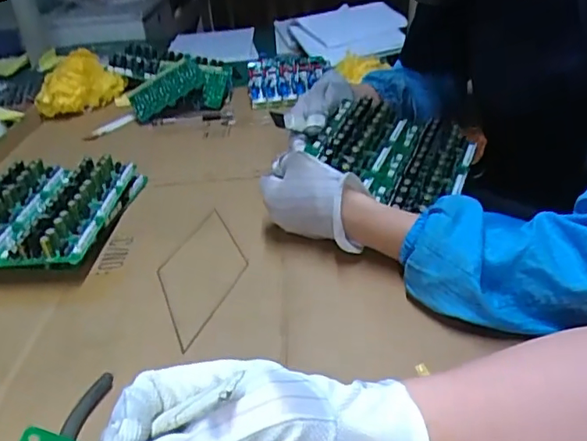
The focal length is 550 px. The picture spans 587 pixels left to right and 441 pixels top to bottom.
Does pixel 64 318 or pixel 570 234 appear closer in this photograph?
pixel 570 234

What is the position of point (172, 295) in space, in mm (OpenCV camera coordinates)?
(-112, 69, 506)

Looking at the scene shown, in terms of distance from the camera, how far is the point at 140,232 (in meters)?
0.589

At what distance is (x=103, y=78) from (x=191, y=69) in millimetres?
166

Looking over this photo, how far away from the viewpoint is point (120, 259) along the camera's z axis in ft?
1.821

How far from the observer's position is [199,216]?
0.619m

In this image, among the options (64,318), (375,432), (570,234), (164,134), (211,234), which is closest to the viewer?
(375,432)

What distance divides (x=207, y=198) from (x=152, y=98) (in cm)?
31.1

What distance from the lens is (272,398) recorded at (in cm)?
23.6

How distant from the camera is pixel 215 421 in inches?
8.88

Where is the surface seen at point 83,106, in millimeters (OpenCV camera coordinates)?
(-358, -194, 934)

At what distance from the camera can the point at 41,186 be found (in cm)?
63.7

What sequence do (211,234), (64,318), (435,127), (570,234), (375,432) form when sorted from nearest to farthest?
(375,432) → (570,234) → (64,318) → (211,234) → (435,127)

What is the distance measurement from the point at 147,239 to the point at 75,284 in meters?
0.087

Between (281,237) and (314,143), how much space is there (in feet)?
0.400

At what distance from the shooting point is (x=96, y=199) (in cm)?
59.7

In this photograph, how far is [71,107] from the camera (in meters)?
0.918

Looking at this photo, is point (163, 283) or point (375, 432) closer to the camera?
point (375, 432)

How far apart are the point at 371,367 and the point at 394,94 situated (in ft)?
1.431

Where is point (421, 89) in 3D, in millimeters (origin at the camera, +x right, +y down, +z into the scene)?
(178, -183, 765)

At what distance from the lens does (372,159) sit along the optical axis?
2.008 ft

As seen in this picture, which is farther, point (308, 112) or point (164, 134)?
point (164, 134)

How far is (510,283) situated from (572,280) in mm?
43
